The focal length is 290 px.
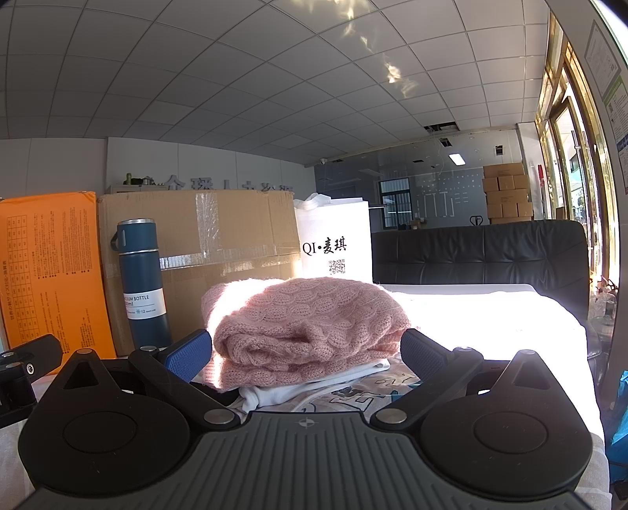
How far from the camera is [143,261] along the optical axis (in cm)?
36.8

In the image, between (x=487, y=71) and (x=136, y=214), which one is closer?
(x=136, y=214)

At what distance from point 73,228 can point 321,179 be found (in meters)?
6.053

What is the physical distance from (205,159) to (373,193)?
3.270m

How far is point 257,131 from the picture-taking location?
396.7 centimetres

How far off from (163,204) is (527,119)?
4.995 m

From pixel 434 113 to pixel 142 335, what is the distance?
4300 millimetres

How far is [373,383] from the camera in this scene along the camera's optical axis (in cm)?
26.0

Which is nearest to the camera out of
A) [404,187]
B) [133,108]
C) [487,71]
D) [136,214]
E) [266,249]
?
[136,214]

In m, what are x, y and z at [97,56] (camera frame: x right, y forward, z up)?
(-1.698, 1.490, 1.676)

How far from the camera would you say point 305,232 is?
66.6 cm

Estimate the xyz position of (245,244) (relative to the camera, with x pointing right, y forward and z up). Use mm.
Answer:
(-113, 557, 32)

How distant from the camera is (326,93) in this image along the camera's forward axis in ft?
9.784

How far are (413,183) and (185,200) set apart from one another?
560.4cm

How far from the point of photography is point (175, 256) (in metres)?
0.465

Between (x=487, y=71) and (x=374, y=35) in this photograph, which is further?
(x=487, y=71)

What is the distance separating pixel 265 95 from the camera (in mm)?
2923

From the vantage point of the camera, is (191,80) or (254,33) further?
(191,80)

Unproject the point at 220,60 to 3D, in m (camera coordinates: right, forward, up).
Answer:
(-0.752, 2.100, 1.798)

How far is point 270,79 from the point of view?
2585 mm

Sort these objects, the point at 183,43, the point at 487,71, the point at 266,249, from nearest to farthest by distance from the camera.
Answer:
the point at 266,249 → the point at 183,43 → the point at 487,71

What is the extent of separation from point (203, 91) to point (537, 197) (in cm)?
463.5

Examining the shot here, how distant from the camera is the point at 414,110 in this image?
3.413m
